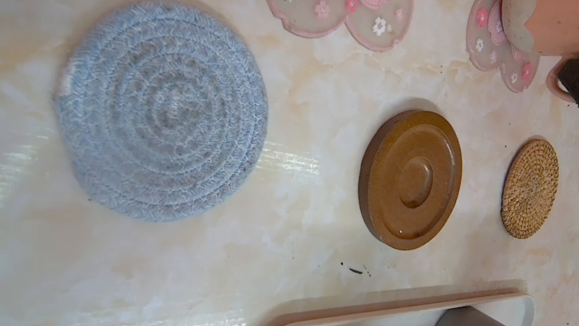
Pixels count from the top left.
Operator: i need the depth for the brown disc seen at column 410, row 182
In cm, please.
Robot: Depth: 27.9 centimeters.
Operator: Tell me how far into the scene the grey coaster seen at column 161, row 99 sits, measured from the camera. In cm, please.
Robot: I'd say 17.5 centimeters.
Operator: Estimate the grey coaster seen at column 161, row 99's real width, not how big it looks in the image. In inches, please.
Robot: About 4.0 inches.
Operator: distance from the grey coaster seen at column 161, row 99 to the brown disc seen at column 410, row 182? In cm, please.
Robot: ~19.7 centimeters
